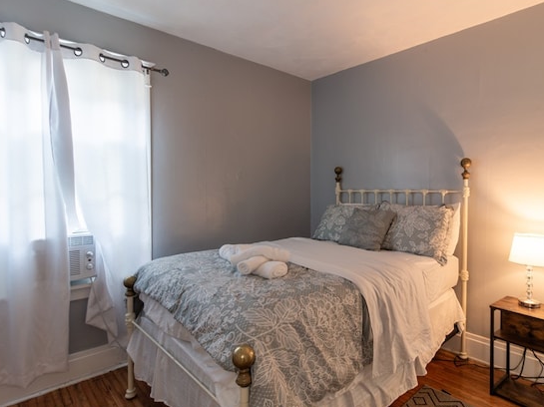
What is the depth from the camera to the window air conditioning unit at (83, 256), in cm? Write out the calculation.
Opposite edges: (80, 232), (82, 280)
Physical size across the view ≈ 33.8 cm
Apparent size = √((82 - 80)² + (280 - 232)²) = 48 px
Focal length ≈ 320 px
Distance from the camera = focal length × physical size / apparent size = 320 × 33.8 / 48 = 225.3 cm
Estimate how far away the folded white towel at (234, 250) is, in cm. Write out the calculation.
Opposite edges: (225, 259), (249, 244)
Physical size across the view ≈ 19.0 cm
Apparent size = √((249 - 225)² + (259 - 244)²) = 28 px
Distance from the camera = focal length × physical size / apparent size = 320 × 19.0 / 28 = 217.1 cm
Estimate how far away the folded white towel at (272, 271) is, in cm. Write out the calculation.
Opposite edges: (253, 272), (287, 272)
Physical size across the view ≈ 19.0 cm
Apparent size = 287 - 253 = 34 px
Distance from the camera = focal length × physical size / apparent size = 320 × 19.0 / 34 = 178.8 cm
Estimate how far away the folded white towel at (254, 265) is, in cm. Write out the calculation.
Opposite edges: (237, 270), (267, 259)
Physical size across the view ≈ 18.0 cm
Apparent size = √((267 - 237)² + (270 - 259)²) = 32 px
Distance from the camera = focal length × physical size / apparent size = 320 × 18.0 / 32 = 180.0 cm
